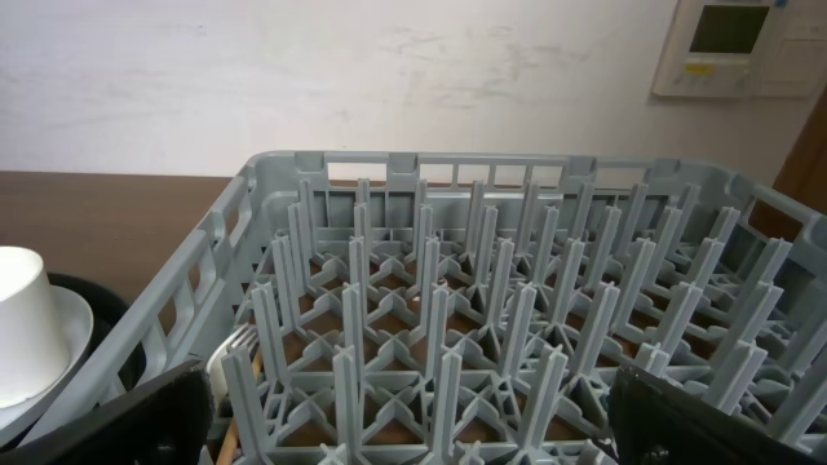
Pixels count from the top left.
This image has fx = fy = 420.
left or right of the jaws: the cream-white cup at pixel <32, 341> left
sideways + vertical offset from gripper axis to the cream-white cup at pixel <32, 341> left by 22.1 centimetres, down by 8.9 centimetres
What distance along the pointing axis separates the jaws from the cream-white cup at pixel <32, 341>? 12.1 centimetres
